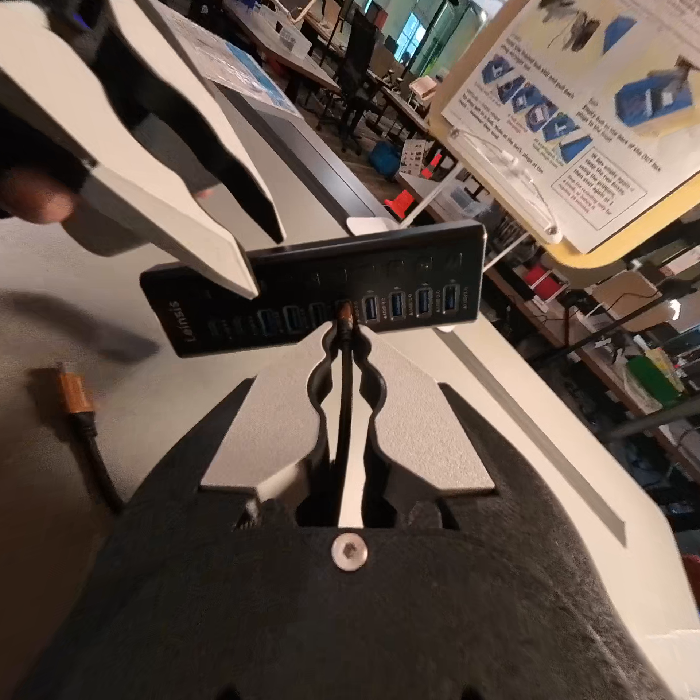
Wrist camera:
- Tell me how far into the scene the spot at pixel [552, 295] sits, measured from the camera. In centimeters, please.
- It's roughly 160 centimeters from the lens.
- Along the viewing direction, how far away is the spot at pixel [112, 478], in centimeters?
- I'd estimate 14 centimeters.
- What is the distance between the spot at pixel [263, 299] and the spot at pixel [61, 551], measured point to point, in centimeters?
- roughly 13 centimeters
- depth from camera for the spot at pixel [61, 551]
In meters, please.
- 0.12 meters, roughly.
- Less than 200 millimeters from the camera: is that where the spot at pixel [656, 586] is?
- No
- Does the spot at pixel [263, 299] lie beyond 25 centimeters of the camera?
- No
